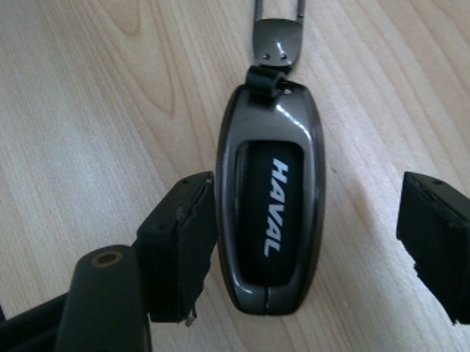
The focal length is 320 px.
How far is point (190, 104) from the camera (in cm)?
13.8
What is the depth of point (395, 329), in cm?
12.9
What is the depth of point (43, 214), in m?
0.137
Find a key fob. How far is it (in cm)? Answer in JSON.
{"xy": [270, 167], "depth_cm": 11.9}
